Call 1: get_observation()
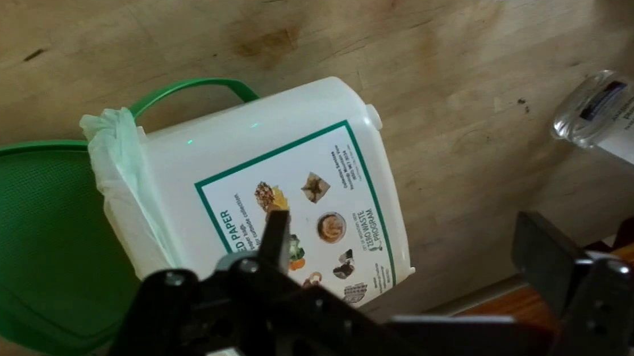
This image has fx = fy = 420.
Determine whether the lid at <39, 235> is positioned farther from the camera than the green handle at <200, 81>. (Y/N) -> Y
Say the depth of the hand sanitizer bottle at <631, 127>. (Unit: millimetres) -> 458 millimetres
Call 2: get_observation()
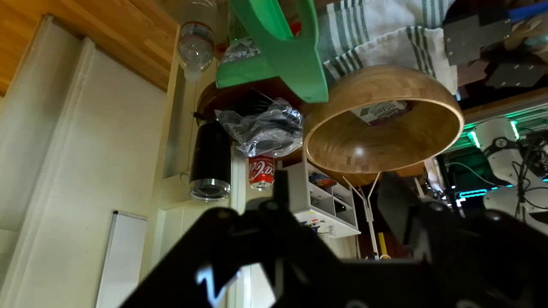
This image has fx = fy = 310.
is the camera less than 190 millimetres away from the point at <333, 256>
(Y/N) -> Y
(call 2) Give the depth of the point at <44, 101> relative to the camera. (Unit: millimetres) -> 1601 millimetres
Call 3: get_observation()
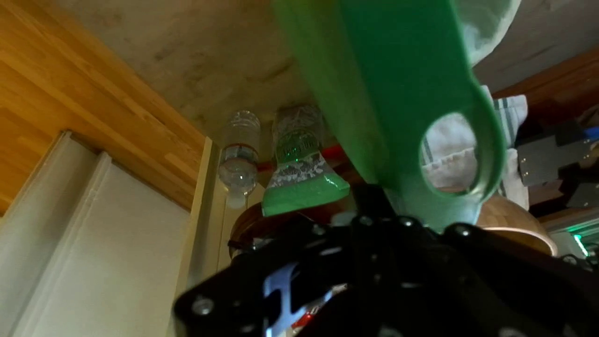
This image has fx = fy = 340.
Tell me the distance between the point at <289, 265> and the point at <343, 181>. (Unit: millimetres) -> 416 millimetres
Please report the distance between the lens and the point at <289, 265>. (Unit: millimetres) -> 102 millimetres
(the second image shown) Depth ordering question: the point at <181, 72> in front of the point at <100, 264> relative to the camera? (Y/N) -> Y
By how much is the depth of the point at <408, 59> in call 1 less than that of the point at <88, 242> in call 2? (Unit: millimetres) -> 1064 millimetres
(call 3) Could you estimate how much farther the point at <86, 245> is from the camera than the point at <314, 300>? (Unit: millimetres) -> 1480 millimetres
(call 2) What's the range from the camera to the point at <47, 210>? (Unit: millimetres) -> 1438 millimetres
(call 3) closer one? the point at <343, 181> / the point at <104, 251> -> the point at <343, 181>
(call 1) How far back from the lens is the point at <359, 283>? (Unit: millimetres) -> 368 millimetres
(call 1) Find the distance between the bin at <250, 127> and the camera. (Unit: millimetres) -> 310 millimetres
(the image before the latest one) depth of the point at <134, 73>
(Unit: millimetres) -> 2046 millimetres
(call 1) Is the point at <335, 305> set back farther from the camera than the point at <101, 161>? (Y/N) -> N
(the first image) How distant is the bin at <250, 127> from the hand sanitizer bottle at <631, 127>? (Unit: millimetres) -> 424 millimetres
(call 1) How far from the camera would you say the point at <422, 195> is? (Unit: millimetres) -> 564 millimetres
